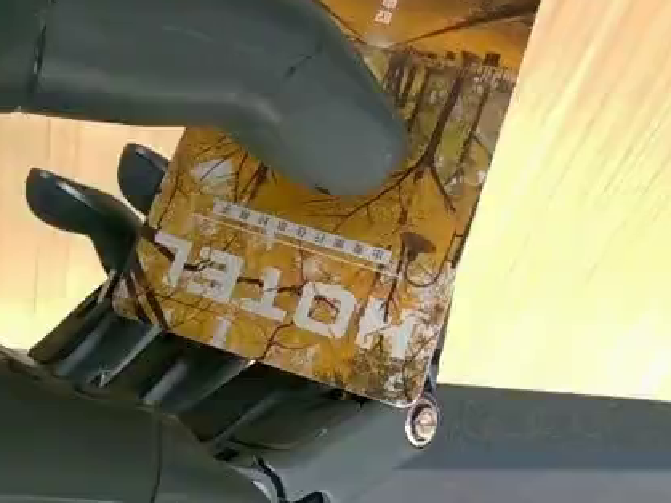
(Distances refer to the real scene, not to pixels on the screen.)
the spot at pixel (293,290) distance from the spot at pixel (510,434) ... 162.7 centimetres.
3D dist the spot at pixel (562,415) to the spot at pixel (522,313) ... 148.0 centimetres.
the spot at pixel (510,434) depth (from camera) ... 162.7 centimetres.
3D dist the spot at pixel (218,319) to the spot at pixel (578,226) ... 16.2 centimetres.
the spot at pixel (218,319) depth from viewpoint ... 11.7 centimetres.
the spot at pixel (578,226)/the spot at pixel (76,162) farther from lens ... The spot at pixel (578,226).
